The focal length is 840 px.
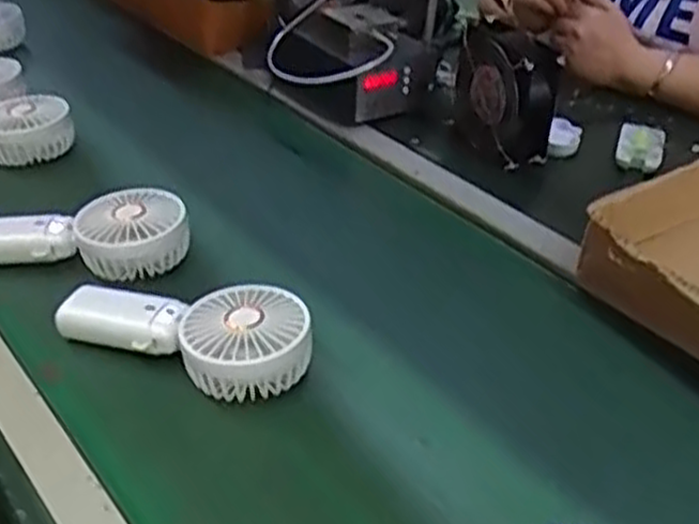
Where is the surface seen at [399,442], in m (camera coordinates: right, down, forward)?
(0.033, 0.117, 0.543)

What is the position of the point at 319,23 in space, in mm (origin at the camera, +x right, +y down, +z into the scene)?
(-34, -269, 949)

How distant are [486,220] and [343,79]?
0.210 meters

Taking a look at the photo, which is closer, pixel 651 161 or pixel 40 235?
pixel 40 235

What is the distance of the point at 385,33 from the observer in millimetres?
906

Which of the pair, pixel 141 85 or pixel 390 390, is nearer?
pixel 390 390

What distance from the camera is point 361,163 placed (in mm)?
854

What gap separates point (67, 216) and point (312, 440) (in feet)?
0.939

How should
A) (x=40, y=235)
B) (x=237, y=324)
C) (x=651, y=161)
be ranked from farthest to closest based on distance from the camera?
(x=651, y=161) > (x=40, y=235) > (x=237, y=324)

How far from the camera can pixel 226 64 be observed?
3.503 ft

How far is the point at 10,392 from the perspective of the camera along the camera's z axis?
56.1 cm

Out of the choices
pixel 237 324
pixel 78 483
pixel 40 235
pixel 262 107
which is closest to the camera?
pixel 78 483

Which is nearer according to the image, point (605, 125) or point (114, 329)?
point (114, 329)

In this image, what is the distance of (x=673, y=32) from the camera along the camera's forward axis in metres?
1.047

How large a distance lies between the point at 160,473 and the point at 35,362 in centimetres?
12.4

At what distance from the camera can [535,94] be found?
80.1 cm

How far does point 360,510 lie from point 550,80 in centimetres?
46.6

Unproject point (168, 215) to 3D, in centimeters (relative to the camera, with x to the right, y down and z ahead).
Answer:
(-14.4, -3.7, 66.7)

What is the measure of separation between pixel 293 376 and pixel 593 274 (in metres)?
0.262

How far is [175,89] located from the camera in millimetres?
1046

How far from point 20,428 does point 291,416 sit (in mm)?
174

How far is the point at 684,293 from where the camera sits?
1.956ft

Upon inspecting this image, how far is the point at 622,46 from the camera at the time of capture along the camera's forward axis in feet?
3.254
